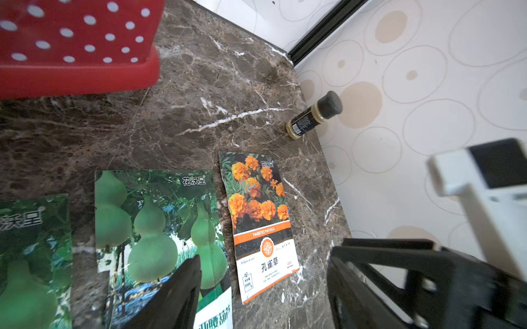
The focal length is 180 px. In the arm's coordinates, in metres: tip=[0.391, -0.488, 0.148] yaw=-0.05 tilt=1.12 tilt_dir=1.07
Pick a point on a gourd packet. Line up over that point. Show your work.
Gourd packet: at (159, 228)
Spot straight below the gripper: (175, 268)
Offset right in the image ~ -0.024 m
Offset up in the image ~ 0.032 m
Image right, in the arm's axes = (cos(yaw), sin(yaw)) = (cos(-0.05), sin(-0.05)) = (0.999, -0.050)
Image up, in the arm's axes = (-sin(yaw), cos(yaw)) = (0.050, 0.999)
Move = offset right * image right + offset up * image up = -0.024 * (0.999, -0.050) + 0.032 * (0.050, 0.999) = (-0.022, 0.033) m
Goal = tip + move = (0.391, -0.488) + (-0.022, 0.033) = (0.369, -0.455) m
Length of the move = sqrt((-0.022)**2 + 0.033**2) = 0.040 m
Lined up to begin with (within 0.02 m)? 0.040 >= 0.02, so no
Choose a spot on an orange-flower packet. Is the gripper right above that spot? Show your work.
Orange-flower packet: at (258, 216)
Spot straight below the gripper: (175, 268)
Offset right in the image ~ 0.101 m
Offset up in the image ~ 0.060 m
Image right, in the arm's axes = (cos(yaw), sin(yaw)) = (cos(-0.05), sin(-0.05)) = (0.999, -0.050)
Image up, in the arm's axes = (-sin(yaw), cos(yaw)) = (0.050, 0.999)
Move = offset right * image right + offset up * image up = 0.101 * (0.999, -0.050) + 0.060 * (0.050, 0.999) = (0.104, 0.055) m
Goal = tip + move = (0.391, -0.488) + (0.104, 0.055) = (0.495, -0.433) m
Length of the move = sqrt(0.104**2 + 0.055**2) = 0.118 m
Lined up (within 0.02 m)? 0.118 >= 0.02, so no
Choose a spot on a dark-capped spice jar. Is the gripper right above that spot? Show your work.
Dark-capped spice jar: at (313, 115)
Spot straight below the gripper: (175, 268)
Offset right in the image ~ 0.170 m
Offset up in the image ~ 0.226 m
Image right, in the arm's axes = (cos(yaw), sin(yaw)) = (cos(-0.05), sin(-0.05)) = (0.999, -0.050)
Image up, in the arm's axes = (-sin(yaw), cos(yaw)) = (0.050, 0.999)
Move = offset right * image right + offset up * image up = 0.170 * (0.999, -0.050) + 0.226 * (0.050, 0.999) = (0.181, 0.217) m
Goal = tip + move = (0.391, -0.488) + (0.181, 0.217) = (0.572, -0.271) m
Length of the move = sqrt(0.181**2 + 0.217**2) = 0.283 m
Lined up (within 0.02 m)? 0.283 >= 0.02, so no
